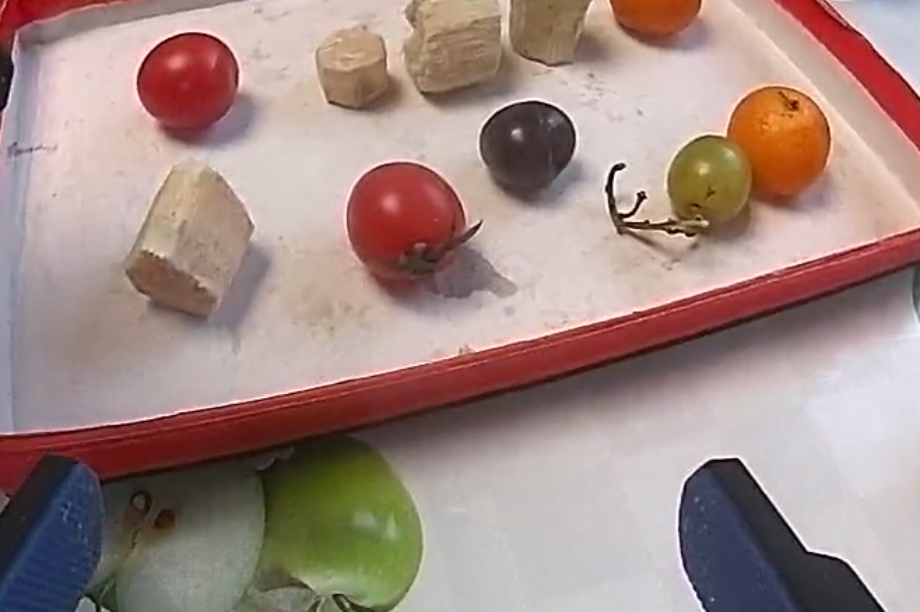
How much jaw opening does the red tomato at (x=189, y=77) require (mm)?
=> About 32 mm across.
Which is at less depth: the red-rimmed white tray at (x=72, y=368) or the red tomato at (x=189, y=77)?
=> I'd say the red-rimmed white tray.
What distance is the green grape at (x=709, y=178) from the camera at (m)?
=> 0.237 m, roughly.
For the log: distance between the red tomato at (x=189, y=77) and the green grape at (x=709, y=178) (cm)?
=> Estimated: 16.0 cm.
